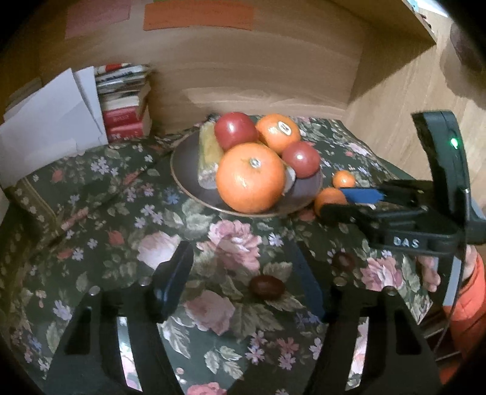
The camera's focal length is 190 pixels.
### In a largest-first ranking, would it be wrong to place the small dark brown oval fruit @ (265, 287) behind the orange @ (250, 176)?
No.

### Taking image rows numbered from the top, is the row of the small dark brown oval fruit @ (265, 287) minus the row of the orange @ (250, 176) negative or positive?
Positive.

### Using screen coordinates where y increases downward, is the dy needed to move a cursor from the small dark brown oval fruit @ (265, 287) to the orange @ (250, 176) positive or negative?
Negative.

